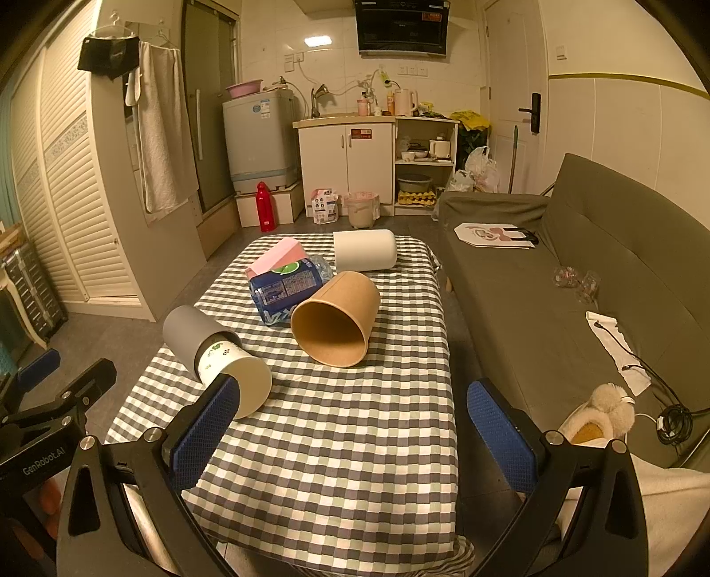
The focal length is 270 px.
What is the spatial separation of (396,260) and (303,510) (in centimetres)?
42.6

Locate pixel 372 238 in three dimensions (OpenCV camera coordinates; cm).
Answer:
(2.9, -9.7, 43.9)

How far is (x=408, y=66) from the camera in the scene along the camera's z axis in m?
1.654

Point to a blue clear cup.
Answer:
(286, 289)

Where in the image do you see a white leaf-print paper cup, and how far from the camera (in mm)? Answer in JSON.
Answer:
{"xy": [254, 382], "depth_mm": 250}

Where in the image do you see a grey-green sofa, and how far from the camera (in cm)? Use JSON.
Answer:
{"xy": [579, 263], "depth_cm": 75.4}

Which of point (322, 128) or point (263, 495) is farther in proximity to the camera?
point (322, 128)

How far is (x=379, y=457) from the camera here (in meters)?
0.217

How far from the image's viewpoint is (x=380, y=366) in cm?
30.2

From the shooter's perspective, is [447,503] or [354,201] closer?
[447,503]

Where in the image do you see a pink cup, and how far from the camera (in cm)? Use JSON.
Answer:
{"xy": [277, 254], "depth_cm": 43.0}

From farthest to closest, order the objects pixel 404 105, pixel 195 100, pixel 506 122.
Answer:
1. pixel 404 105
2. pixel 506 122
3. pixel 195 100

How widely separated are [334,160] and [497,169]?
48.94 inches

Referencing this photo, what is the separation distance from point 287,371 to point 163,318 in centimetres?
126.9

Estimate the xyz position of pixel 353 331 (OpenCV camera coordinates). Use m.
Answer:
(-0.002, 0.043, 0.349)

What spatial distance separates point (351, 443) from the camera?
0.752ft

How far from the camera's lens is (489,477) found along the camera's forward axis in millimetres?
552

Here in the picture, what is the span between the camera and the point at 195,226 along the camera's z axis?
1.479 metres

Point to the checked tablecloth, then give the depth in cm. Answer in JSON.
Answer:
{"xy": [355, 465], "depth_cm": 21.0}

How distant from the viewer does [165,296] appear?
4.044 ft

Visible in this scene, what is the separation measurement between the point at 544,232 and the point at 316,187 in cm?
163.9

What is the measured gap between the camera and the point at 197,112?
1.270m

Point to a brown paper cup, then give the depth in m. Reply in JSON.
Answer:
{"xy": [337, 322], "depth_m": 0.359}
